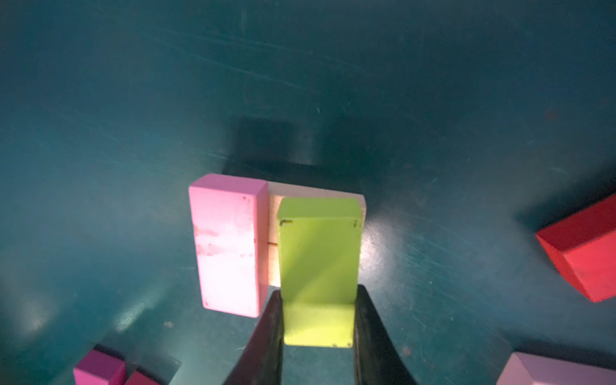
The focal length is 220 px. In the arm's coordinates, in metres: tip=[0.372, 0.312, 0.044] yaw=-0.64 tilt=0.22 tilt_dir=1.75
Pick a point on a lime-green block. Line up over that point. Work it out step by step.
Lime-green block: pixel (319, 223)
Spot straight below the gripper: (307, 300)
Offset right in the image ≈ 0.005 m
Offset up in the image ≈ 0.041 m
Image right, in the arm's axes = (cos(yaw), sin(yaw)) = (cos(-0.64), sin(-0.64)) = (0.802, -0.597)
Image up, in the arm's axes = (-sin(yaw), cos(yaw)) = (0.597, 0.802)
Move = offset right × image right + offset up × image up = 0.005 × (0.802, -0.597) + 0.041 × (0.597, 0.802) = (0.028, 0.030) m
New position = tip + move = (0.372, 0.312) + (0.028, 0.030) = (0.400, 0.342) m
Length of the move = √(0.028² + 0.030²) = 0.041 m
Lined up to begin with (within 0.02 m)? 0.041 ≥ 0.02, so no
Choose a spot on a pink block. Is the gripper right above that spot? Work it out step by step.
Pink block: pixel (229, 201)
Spot straight below the gripper: (307, 300)
Offset right in the image ≈ -0.031 m
Offset up in the image ≈ 0.043 m
Image right, in the arm's axes = (cos(yaw), sin(yaw)) = (cos(-0.64), sin(-0.64)) = (0.802, -0.597)
Image up, in the arm's axes = (-sin(yaw), cos(yaw)) = (0.597, 0.802)
Move = offset right × image right + offset up × image up = -0.031 × (0.802, -0.597) + 0.043 × (0.597, 0.802) = (0.001, 0.053) m
New position = tip + move = (0.372, 0.312) + (0.001, 0.053) = (0.373, 0.365) m
Length of the move = √(0.001² + 0.053²) = 0.053 m
Lined up (within 0.02 m)? 0.053 ≥ 0.02, so no
